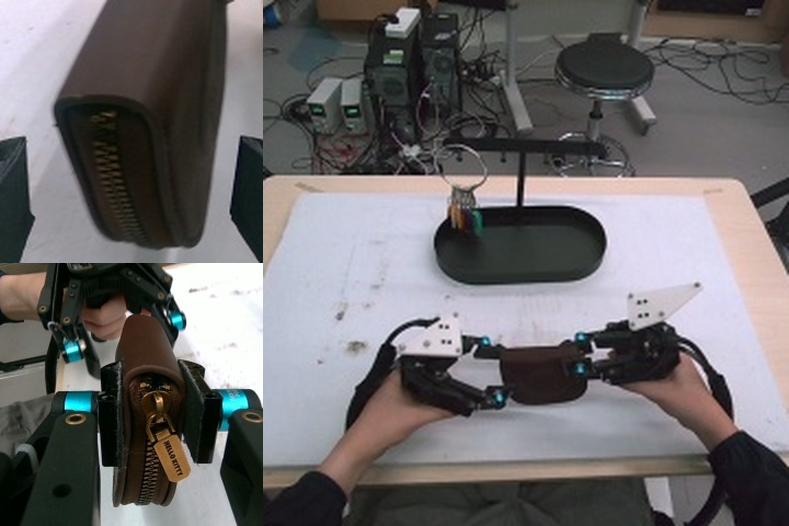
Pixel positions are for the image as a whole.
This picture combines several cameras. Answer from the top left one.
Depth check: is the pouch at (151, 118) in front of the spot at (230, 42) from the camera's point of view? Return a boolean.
True
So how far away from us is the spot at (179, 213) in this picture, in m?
About 0.089m from the camera.
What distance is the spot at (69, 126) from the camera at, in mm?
It's 75mm away.
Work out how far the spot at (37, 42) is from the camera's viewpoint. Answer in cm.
Roughly 29.0cm from the viewpoint.
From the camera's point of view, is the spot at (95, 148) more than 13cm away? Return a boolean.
False
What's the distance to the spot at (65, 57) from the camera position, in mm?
About 279mm.
